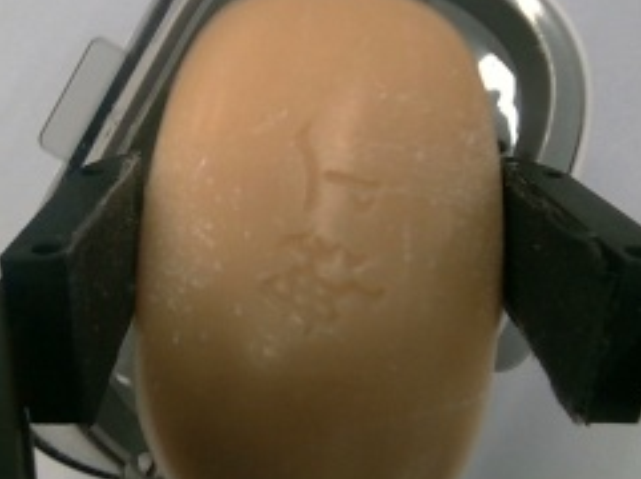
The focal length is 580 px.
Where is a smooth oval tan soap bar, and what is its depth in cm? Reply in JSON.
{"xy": [320, 256], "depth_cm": 7.6}
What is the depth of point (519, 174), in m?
0.096
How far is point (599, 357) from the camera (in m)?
0.073
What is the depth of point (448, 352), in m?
0.081
